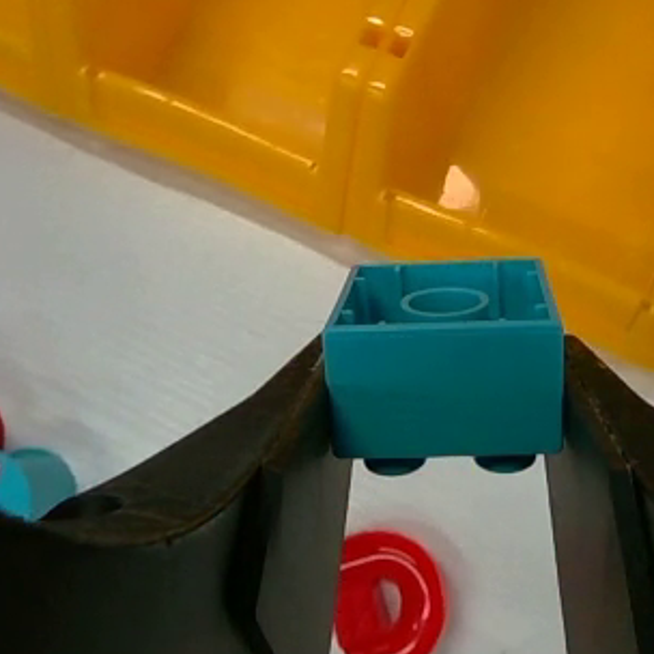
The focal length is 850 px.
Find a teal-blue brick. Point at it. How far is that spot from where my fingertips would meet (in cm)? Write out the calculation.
Where the fingertips would meet: at (446, 350), depth: about 14.9 cm
Teal-blue brick: at (442, 351), depth: about 11.4 cm
Ahead = object depth - fingertip depth = 11.4 - 14.9 = -3.5 cm
Right of the fingertips: about -0.1 cm
Down from the fingertips: about -0.5 cm
Distance = sqrt(ahead^2 + right^2 + down^2) = sqrt((-3.5)^2 + (-0.1)^2 + (-0.5)^2) = 3.5 cm
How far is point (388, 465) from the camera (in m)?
0.125
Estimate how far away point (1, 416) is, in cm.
32.9
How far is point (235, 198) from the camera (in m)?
0.340
